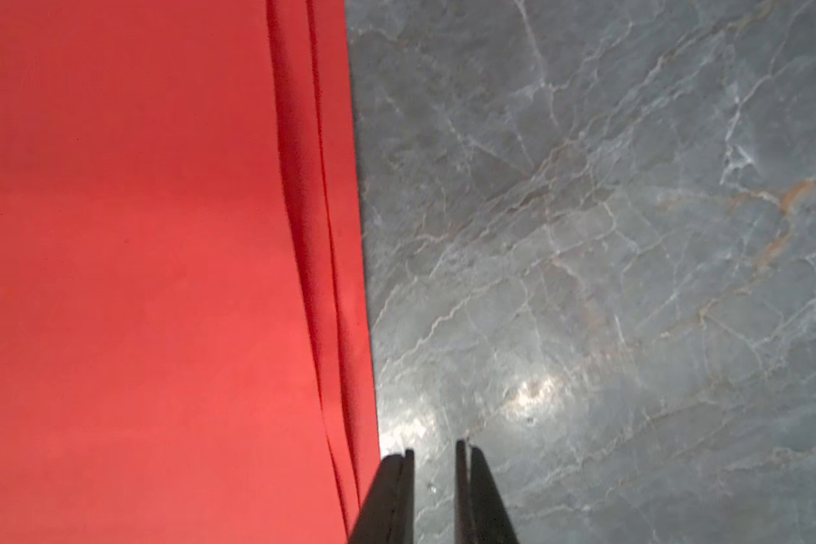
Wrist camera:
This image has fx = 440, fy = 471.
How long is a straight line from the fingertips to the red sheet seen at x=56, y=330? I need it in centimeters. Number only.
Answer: 12.7
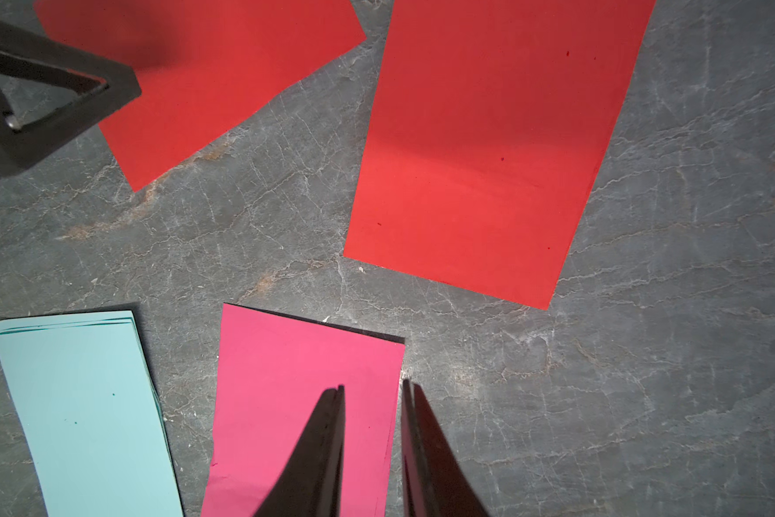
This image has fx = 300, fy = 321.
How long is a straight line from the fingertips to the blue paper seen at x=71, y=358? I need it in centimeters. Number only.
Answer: 31.5
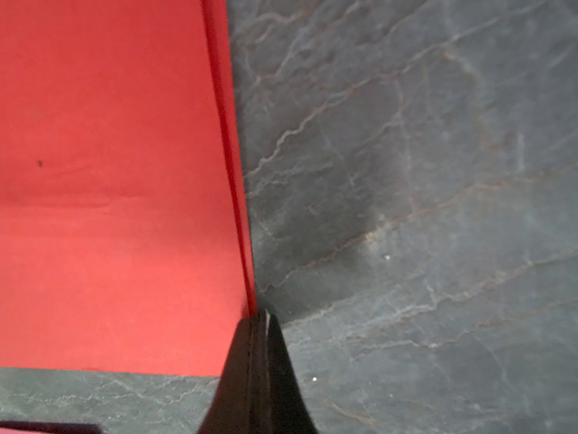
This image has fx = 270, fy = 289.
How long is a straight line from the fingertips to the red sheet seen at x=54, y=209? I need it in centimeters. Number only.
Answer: 7.9
